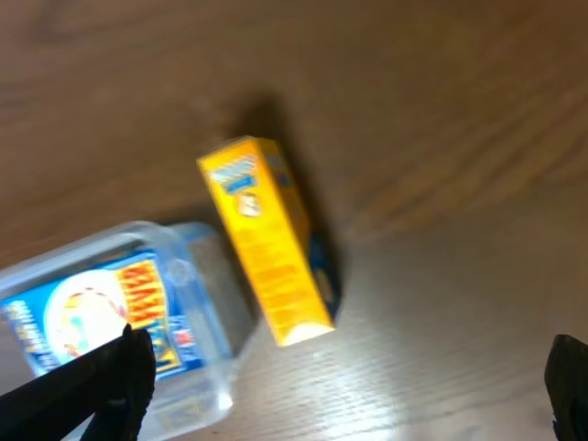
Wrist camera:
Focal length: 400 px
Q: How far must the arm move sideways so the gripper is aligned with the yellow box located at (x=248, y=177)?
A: Left 6.8cm.
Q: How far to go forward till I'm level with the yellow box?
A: 18.0cm.
